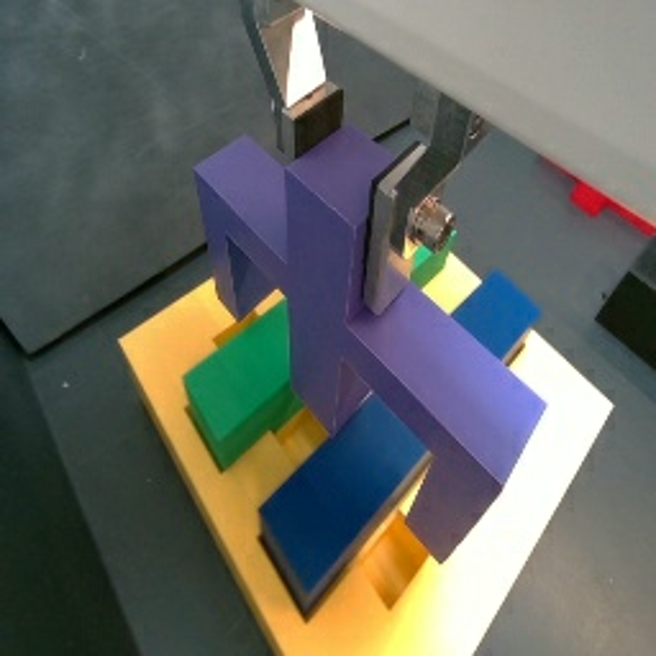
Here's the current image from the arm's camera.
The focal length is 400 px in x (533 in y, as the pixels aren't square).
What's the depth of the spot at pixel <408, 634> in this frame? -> 189 mm
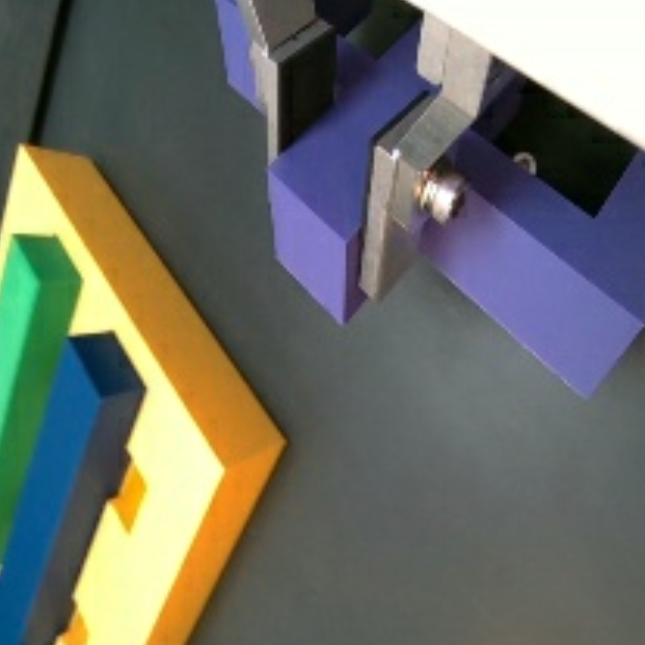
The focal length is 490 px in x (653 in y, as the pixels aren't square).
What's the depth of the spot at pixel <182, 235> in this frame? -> 317 mm
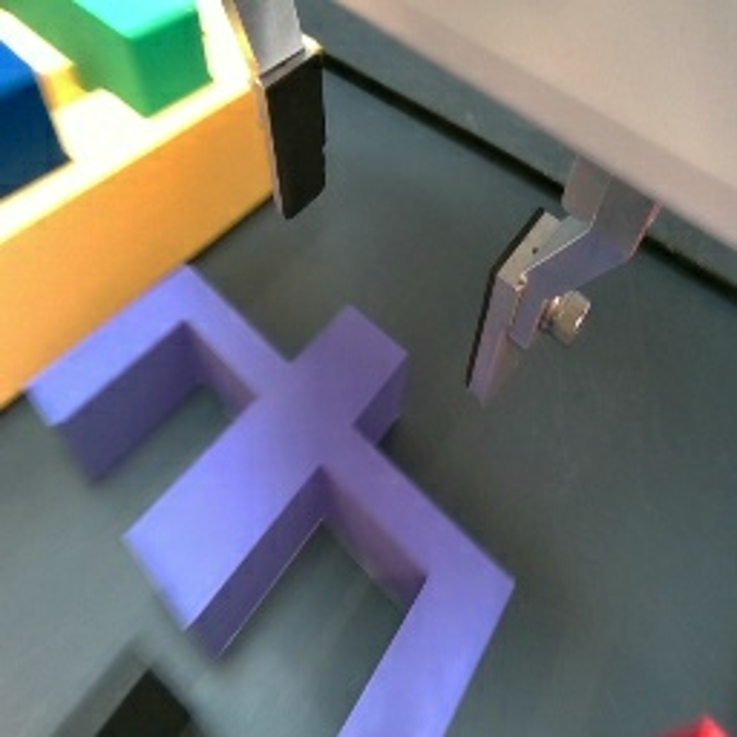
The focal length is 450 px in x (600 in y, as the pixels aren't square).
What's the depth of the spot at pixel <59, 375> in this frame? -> 159 mm
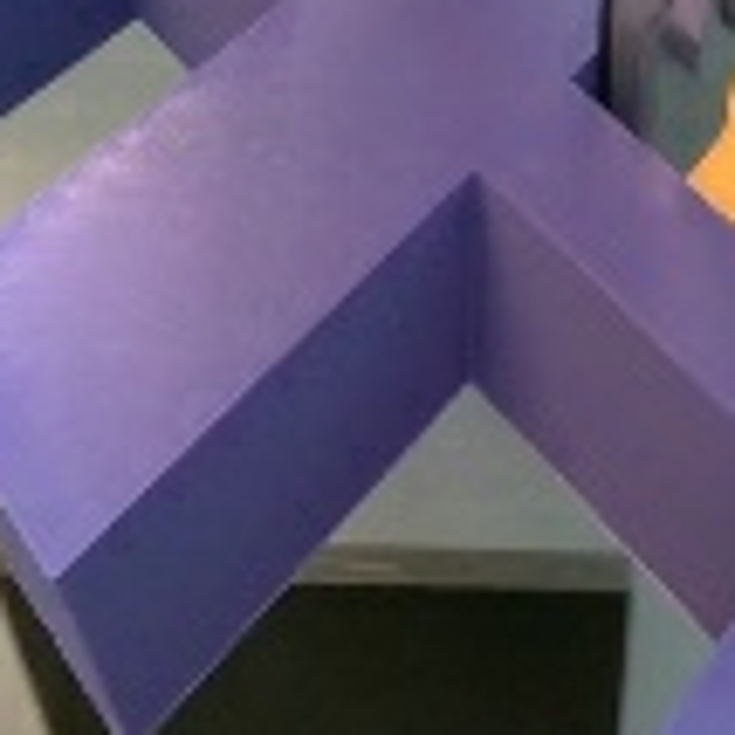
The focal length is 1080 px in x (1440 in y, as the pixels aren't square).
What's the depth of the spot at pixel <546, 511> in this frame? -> 268 mm
